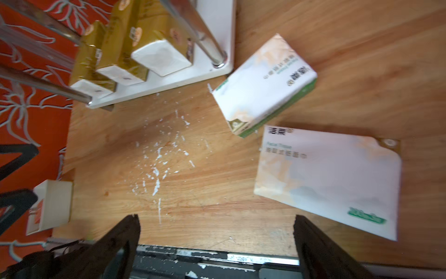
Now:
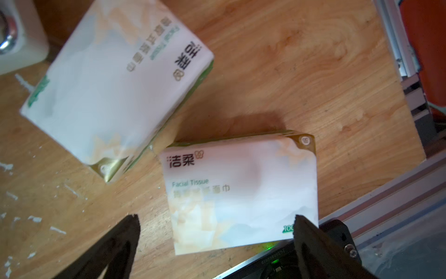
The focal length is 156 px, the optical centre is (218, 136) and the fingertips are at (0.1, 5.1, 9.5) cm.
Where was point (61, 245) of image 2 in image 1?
[189, 173]
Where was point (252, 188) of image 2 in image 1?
[325, 163]
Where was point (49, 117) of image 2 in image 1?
[222, 96]
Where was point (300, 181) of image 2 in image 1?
[377, 174]
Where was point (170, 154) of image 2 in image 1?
[271, 126]
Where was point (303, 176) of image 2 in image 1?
[381, 171]
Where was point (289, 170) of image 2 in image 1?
[365, 160]
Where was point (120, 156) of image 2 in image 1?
[244, 120]
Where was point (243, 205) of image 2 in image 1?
[314, 173]
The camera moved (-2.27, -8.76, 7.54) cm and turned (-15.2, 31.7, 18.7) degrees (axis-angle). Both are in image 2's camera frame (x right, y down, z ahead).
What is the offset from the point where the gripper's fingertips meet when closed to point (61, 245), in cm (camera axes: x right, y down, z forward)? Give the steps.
Same point in image 1: (189, 173)
Lens distortion: small
Corrected for the turn = (189, 173) rotated by (15.2, -31.7, -18.7) degrees = (94, 161)
Shift in y = 161 - 245 = -84 px
Pixels from centre = 161 - 136 = 25 px
Depth = (focal length * move down - pixels from centre * move ahead) / shift = (156 * (-8.76) - 25 * 7.54) / (-84) = (-1366.56 - 188.5) / (-84) = -1555.06 / (-84) = 18.5 cm
Right of the camera: about -18.7 cm
Down from the camera: about 12.2 cm
From the fingertips = (right, down, depth) - fingertips = (-18.7, 12.2, 18.5) - (0.1, 5.1, 9.5) = (-18.8, 7.1, 9.0) cm
Would the fingertips close on that exact spot? no
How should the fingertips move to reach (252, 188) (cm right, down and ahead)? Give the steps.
Same point in image 1: (325, 163)
Lens distortion: small
Corrected for the turn = (325, 163) rotated by (15.2, -31.7, -18.7) degrees = (223, 103)
Shift in y = 103 - 188 = -85 px
Pixels from centre = 103 - 136 = -33 px
Depth = (focal length * move down - pixels from centre * move ahead) / shift = (156 * (-8.76) - (-33) * 7.54) / (-85) = (-1366.56 - (-248.82)) / (-85) = -1117.74 / (-85) = 13.1 cm
Right of the camera: about 2.9 cm
Down from the camera: about 4.2 cm
From the fingertips = (right, down, depth) - fingertips = (2.9, 4.2, 13.1) - (0.1, 5.1, 9.5) = (2.8, -0.9, 3.6) cm
Would the fingertips close on that exact spot? no
